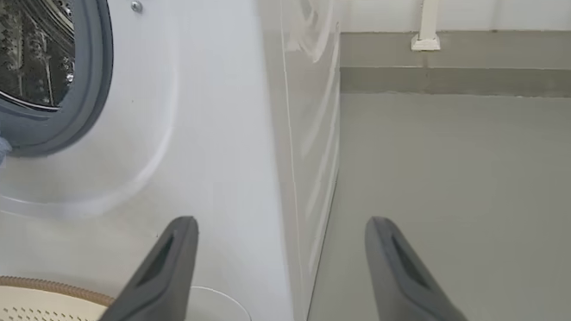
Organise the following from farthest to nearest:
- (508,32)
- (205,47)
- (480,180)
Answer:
(508,32) → (480,180) → (205,47)

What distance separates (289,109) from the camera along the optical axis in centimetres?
34.5

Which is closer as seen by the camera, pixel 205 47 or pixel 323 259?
pixel 205 47

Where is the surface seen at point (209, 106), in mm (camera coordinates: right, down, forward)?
(-57, -39, 307)

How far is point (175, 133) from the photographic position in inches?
13.01

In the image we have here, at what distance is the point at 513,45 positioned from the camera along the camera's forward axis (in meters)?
1.033

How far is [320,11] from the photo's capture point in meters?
0.456

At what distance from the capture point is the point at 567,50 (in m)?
0.987

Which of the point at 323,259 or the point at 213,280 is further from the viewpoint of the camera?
the point at 323,259

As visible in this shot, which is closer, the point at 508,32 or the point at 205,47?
the point at 205,47

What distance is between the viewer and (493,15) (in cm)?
107.2

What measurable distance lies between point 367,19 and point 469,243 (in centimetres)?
67.7

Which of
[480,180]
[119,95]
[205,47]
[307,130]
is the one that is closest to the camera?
[205,47]

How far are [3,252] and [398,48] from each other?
0.917 metres

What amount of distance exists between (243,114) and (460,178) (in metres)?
0.562

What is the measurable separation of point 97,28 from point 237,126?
0.127m

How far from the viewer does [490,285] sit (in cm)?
56.9

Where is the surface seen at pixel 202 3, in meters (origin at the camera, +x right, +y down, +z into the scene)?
(-0.053, -0.098, 0.261)

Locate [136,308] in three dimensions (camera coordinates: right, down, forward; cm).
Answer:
(-2.4, 2.3, 6.5)

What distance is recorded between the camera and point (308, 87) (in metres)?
0.425

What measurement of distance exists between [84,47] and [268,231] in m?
0.212

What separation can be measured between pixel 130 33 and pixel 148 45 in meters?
0.016

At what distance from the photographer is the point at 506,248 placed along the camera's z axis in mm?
616
